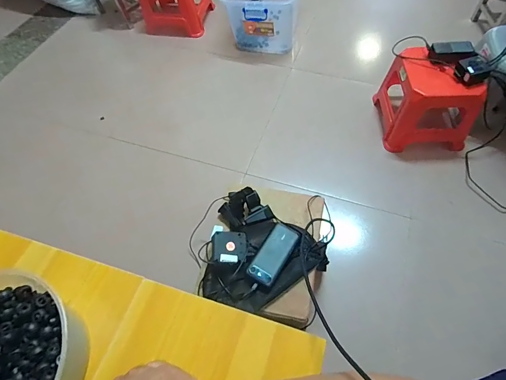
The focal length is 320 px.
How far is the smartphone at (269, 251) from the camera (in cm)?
78.4
